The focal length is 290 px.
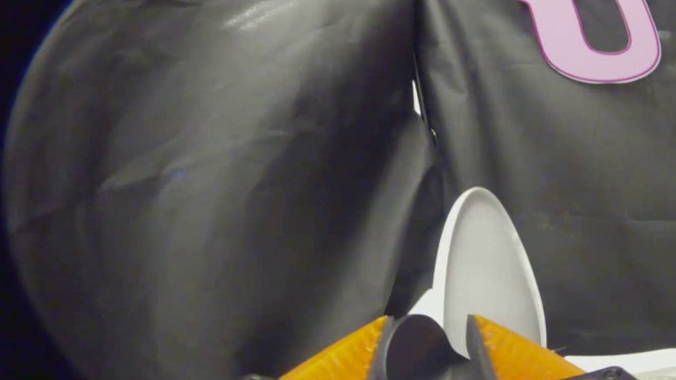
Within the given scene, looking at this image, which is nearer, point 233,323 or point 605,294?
point 233,323

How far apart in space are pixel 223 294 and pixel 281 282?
0.074 meters

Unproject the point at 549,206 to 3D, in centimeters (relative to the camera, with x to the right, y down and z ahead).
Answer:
(36.8, 3.5, 40.2)

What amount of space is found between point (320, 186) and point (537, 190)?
376mm

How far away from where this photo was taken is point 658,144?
0.240m

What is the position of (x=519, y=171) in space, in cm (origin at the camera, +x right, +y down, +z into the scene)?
(31.8, -4.1, 43.1)

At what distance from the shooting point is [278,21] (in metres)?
0.340

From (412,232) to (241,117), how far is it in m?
0.306

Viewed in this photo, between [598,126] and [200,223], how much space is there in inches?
24.06

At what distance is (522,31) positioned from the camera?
0.401 meters

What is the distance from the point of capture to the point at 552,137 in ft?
1.271

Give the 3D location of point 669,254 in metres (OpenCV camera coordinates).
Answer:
(0.579, 0.148, 0.228)

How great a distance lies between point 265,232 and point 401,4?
0.530 metres

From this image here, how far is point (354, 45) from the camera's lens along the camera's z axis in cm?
38.7

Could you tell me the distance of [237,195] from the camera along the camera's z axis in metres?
0.291

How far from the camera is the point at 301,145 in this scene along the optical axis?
1.096 ft

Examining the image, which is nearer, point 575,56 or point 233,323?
point 233,323

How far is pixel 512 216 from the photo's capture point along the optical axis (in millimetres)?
450

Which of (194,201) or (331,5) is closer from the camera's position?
(194,201)

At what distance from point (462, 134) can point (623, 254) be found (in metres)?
0.415

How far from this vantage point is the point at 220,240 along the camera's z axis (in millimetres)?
274
